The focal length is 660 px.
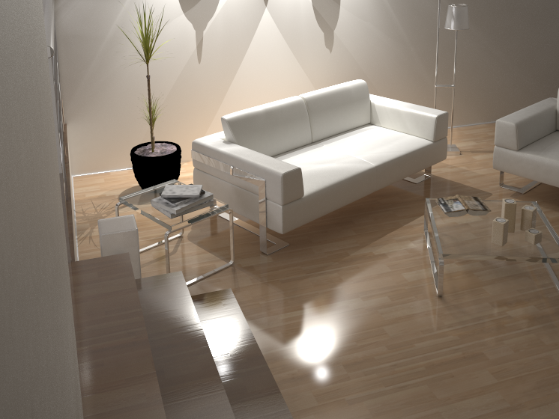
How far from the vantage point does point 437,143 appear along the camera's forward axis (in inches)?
195

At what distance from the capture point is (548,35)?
635 cm

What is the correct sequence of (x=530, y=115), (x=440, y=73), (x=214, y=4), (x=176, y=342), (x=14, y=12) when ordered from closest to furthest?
(x=14, y=12) < (x=176, y=342) < (x=530, y=115) < (x=214, y=4) < (x=440, y=73)

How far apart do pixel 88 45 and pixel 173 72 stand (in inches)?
27.9

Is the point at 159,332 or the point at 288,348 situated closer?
the point at 159,332

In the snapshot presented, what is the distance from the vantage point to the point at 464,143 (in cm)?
600

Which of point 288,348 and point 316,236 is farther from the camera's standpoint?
point 316,236

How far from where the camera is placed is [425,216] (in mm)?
4395

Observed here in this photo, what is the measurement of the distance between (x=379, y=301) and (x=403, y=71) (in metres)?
2.94

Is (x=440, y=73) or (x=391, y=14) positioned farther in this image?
(x=440, y=73)

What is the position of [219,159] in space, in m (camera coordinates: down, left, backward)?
(-0.32, 0.39, -4.27)

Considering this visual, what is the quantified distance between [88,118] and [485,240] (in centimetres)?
320

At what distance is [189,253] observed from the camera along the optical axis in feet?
13.9

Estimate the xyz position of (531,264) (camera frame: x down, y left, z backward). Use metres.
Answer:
(0.32, -1.51, -4.04)

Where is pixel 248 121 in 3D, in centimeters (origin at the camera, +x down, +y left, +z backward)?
(-59, 21, -444)

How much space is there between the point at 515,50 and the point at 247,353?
4592 mm

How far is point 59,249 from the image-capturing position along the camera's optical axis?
137cm

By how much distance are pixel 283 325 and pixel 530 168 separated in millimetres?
2270

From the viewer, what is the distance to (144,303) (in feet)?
10.5

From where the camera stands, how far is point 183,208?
3.78m

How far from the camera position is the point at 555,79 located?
6588mm

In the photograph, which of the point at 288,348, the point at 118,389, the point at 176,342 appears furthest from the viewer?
the point at 288,348

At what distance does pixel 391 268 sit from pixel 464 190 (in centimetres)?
135
